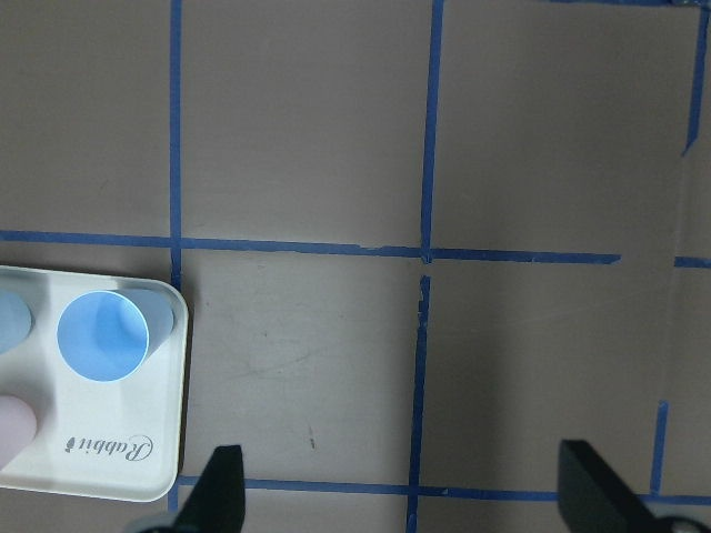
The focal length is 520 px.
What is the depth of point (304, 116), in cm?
48.2
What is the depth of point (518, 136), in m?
0.482
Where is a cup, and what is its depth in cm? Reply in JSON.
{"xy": [109, 330], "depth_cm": 47.8}
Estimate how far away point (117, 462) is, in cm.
51.8
